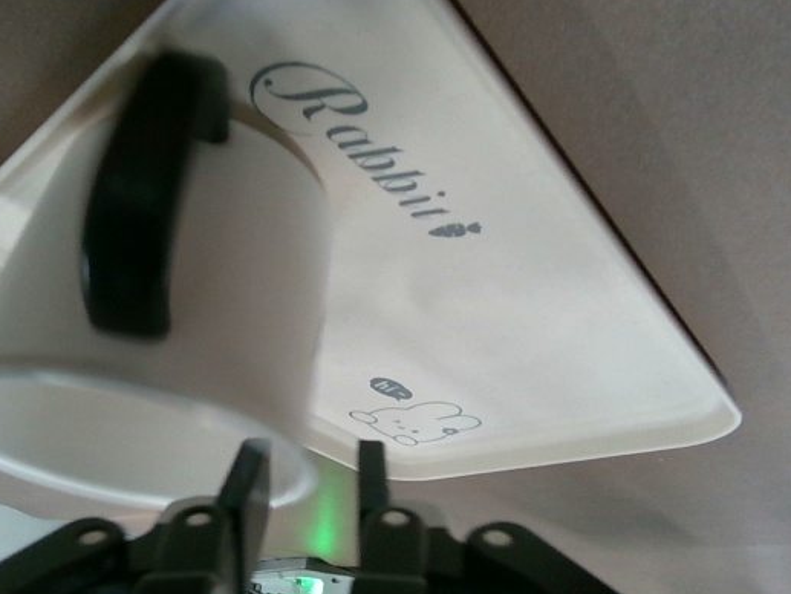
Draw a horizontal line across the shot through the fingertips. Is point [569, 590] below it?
yes
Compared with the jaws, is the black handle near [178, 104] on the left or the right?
left
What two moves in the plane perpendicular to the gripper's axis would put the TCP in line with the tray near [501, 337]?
right 3.0in; up 1.0in
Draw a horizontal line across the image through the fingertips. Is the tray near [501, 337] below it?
no
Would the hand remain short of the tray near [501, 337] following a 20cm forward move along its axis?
no
